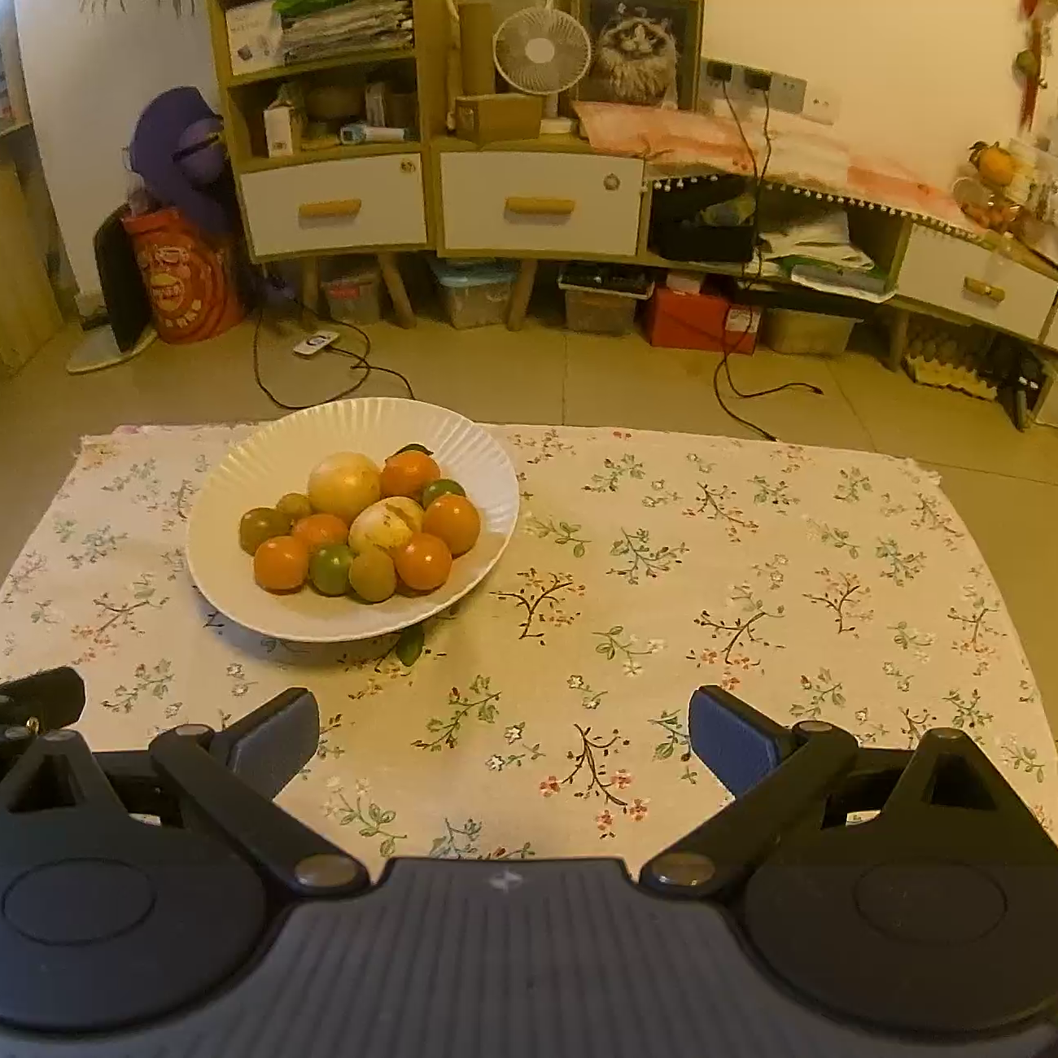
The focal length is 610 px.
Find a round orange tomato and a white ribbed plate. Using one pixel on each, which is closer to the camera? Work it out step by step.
Round orange tomato: at (425, 560), depth ≈ 31.5 cm
White ribbed plate: at (275, 461), depth ≈ 40.0 cm
Depths: 31.5 < 40.0
Closer to the camera: round orange tomato
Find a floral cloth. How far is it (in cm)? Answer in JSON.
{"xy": [814, 582], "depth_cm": 36.0}
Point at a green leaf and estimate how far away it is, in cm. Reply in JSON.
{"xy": [411, 655], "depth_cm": 33.6}
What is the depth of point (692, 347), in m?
1.143
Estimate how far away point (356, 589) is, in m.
0.324
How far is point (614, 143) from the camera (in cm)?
85.6
